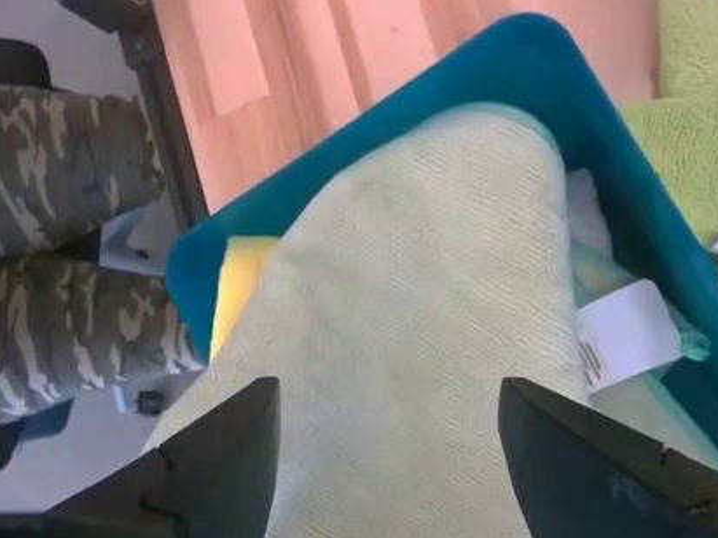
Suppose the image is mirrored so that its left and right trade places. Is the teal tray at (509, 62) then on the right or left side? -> Left
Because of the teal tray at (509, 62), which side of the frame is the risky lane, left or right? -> Right
